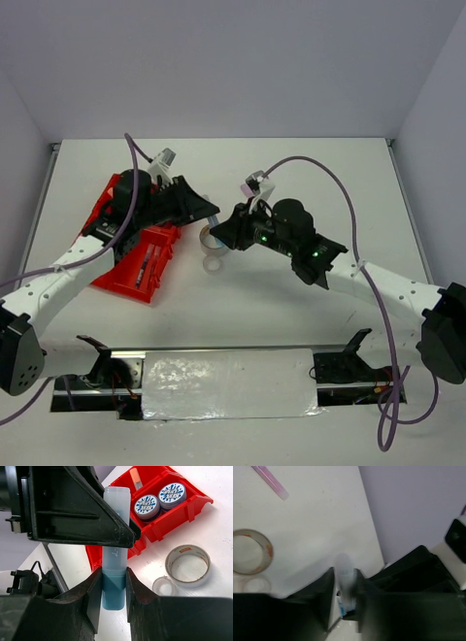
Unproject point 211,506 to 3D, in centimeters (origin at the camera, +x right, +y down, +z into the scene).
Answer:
(22.9, -11.3, 35.1)

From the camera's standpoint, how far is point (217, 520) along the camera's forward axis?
0.33m

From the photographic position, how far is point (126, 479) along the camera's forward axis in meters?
0.46

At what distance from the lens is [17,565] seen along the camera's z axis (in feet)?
2.21

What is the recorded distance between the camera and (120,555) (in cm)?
13.2

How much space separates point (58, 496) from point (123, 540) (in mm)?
64

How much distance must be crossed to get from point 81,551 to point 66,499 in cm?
41.9

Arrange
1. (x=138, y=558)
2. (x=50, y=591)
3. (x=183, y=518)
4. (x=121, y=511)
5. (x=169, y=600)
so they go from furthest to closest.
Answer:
(x=50, y=591), (x=138, y=558), (x=183, y=518), (x=121, y=511), (x=169, y=600)

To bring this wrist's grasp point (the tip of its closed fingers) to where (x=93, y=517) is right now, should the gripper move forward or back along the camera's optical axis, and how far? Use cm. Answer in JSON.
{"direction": "back", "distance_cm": 3.3}

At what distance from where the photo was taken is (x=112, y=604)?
14.4cm

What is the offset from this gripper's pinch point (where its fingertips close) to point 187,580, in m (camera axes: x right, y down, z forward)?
(0.155, 0.044, 0.164)

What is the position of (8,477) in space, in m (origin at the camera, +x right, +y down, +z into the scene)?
(-0.087, -0.058, 0.110)

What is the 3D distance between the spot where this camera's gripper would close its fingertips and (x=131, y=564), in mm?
253

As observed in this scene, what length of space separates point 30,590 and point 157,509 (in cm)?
39.9

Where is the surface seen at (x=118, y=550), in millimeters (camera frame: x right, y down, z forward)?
(-1, -2, 130)

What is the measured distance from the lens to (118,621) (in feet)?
1.16

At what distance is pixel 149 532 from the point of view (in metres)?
0.35

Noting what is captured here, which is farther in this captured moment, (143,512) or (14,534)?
(14,534)

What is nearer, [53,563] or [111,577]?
[111,577]

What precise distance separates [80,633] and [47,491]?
10.7cm

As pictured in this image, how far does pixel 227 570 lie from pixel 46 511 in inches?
13.09

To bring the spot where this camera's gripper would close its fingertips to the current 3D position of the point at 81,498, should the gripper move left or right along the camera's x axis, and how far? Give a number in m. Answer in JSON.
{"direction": "left", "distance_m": 0.025}

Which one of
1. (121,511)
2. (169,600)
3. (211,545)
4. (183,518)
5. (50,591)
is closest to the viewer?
(169,600)

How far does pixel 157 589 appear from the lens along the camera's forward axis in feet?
1.09

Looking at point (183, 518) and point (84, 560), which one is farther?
point (84, 560)

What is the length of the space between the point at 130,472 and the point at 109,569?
40.2cm

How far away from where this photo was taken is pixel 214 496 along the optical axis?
1.175 ft
